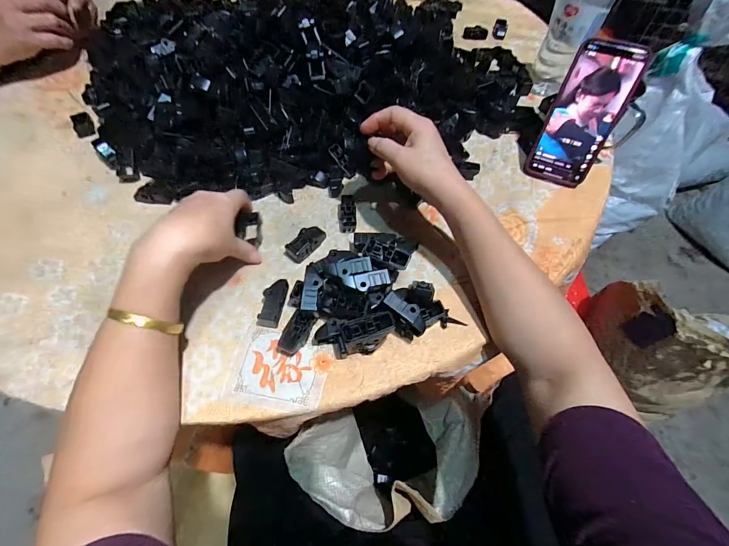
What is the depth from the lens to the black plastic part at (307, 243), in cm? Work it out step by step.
Opposite edges: (319, 228), (289, 259)
Physical span across the view ≈ 5.0 cm
Apparent span = √((319 - 289)² + (259 - 228)²) = 43 px
Focal length ≈ 330 px
Depth = focal length · physical span / apparent span = 330 · 5.0 / 43 = 38.4 cm
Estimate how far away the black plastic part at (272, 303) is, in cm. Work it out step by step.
Opposite edges: (279, 279), (268, 328)
Physical span across the view ≈ 5.3 cm
Apparent span = √((279 - 268)² + (328 - 279)²) = 50 px
Depth = focal length · physical span / apparent span = 330 · 5.3 / 50 = 35.0 cm
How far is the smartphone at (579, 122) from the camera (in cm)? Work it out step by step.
Opposite edges: (620, 41), (550, 182)
Physical span across the view ≈ 19.7 cm
Apparent span = √((620 - 550)² + (182 - 41)²) = 157 px
Depth = focal length · physical span / apparent span = 330 · 19.7 / 157 = 41.4 cm
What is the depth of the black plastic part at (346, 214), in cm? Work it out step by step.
Opposite edges: (346, 195), (347, 233)
Physical span across the view ≈ 4.8 cm
Apparent span = √((347 - 346)² + (233 - 195)²) = 38 px
Depth = focal length · physical span / apparent span = 330 · 4.8 / 38 = 41.7 cm
